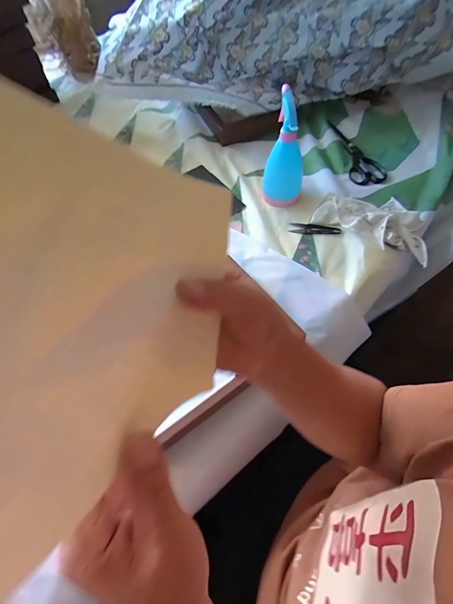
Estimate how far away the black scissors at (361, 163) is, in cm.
77.4
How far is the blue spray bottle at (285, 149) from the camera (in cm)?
63.4
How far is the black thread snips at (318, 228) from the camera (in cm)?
65.7
